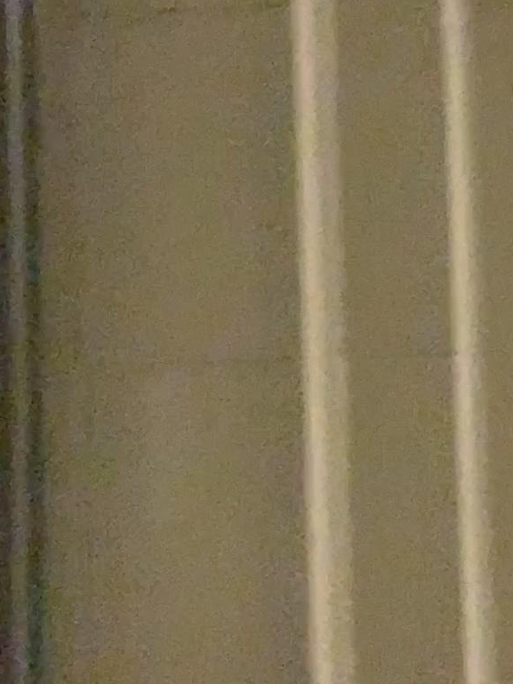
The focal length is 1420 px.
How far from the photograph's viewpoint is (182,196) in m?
2.05

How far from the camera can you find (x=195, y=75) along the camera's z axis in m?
2.05

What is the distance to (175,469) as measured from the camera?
2.06 m

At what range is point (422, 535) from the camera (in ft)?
6.86

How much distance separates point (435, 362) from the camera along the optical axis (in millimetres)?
2106

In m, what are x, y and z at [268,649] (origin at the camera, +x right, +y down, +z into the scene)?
(0.02, 0.43, 2.01)

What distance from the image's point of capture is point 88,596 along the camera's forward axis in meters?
2.02

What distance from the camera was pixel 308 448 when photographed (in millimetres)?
2024

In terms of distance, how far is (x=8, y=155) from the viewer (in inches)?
76.5

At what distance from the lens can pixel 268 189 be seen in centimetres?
201
